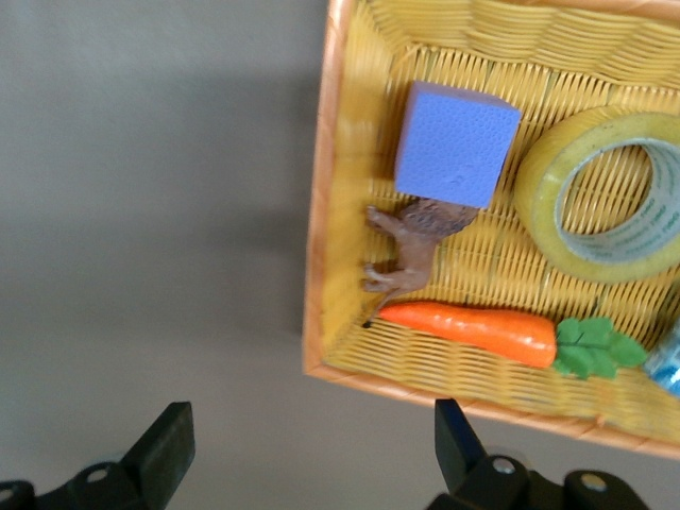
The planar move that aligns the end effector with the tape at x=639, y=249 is 21.0 cm right and 5.2 cm up.
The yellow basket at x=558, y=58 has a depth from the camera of 24.8 cm.
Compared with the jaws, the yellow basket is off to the right.
